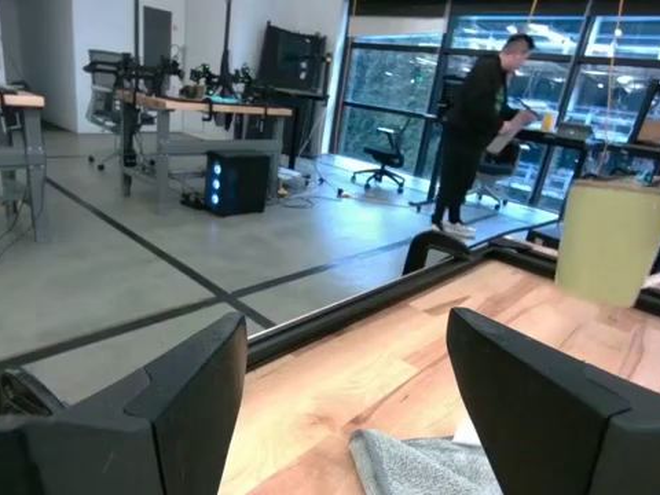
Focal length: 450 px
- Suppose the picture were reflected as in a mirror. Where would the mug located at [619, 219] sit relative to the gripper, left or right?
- left
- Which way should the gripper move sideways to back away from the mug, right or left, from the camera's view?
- left
